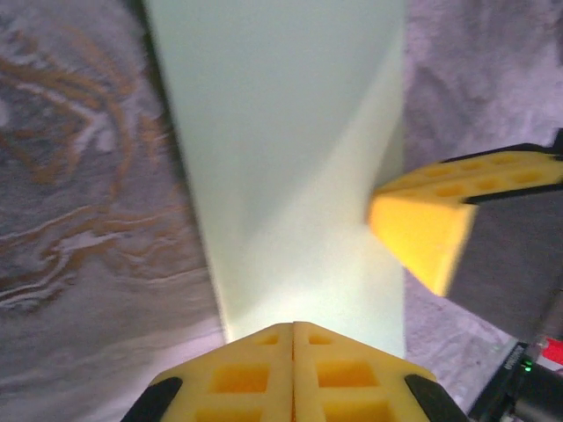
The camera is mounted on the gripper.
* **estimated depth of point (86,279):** 7.6 centimetres
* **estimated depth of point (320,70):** 10.7 centimetres
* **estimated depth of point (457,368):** 26.6 centimetres
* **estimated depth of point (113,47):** 6.9 centimetres
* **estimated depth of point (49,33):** 6.2 centimetres
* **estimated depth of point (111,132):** 7.2 centimetres
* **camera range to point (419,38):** 13.7 centimetres
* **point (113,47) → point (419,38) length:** 11.7 centimetres
